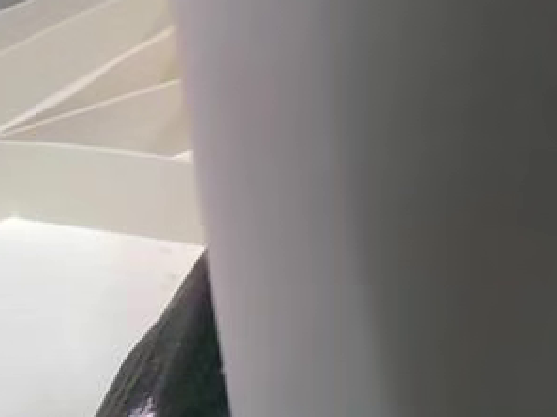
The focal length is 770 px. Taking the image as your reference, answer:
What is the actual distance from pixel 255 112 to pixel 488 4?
1.9 centimetres

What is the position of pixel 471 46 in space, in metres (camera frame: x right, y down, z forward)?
(0.011, -0.010, 0.043)

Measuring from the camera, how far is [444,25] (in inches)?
1.71

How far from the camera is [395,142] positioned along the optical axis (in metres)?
0.048

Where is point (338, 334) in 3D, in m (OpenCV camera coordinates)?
(0.004, 0.009, 0.056)

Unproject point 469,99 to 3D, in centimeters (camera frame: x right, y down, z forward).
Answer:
(1.2, -0.7, 4.5)

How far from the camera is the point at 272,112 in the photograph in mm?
53

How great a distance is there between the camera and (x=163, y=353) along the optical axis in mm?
69

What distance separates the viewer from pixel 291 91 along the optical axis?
0.051 meters

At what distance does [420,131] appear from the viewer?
0.154 ft

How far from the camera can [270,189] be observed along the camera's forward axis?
0.055 metres

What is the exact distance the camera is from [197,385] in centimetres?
6.6

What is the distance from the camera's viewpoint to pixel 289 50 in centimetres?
4.9
